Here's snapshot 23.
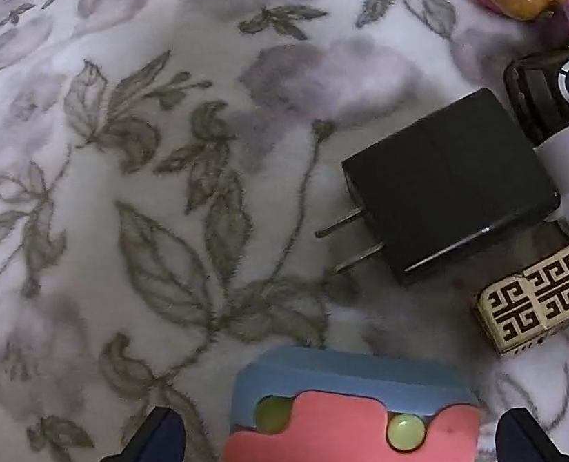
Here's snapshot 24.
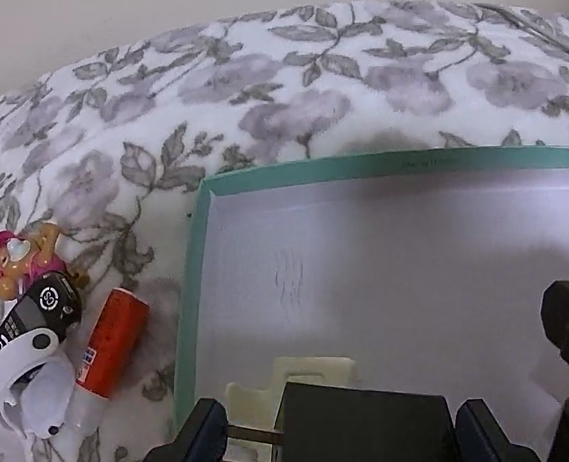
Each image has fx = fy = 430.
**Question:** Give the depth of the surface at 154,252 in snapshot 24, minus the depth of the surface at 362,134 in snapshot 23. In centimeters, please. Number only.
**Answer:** 8.8

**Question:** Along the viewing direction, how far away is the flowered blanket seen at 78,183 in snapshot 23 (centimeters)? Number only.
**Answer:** 16.7

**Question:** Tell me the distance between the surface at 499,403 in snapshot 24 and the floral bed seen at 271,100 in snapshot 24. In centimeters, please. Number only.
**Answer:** 23.3

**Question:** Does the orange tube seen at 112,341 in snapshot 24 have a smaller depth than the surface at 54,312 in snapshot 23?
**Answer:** no

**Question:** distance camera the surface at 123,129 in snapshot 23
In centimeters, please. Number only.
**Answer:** 16.9

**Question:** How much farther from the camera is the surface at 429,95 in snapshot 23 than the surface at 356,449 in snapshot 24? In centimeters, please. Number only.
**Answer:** 4.8

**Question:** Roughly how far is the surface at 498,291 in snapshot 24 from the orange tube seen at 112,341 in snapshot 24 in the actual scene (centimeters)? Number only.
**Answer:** 18.6

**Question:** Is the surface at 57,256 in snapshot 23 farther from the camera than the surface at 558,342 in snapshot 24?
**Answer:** yes

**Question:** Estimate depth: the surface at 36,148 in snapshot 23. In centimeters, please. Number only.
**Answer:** 18.0

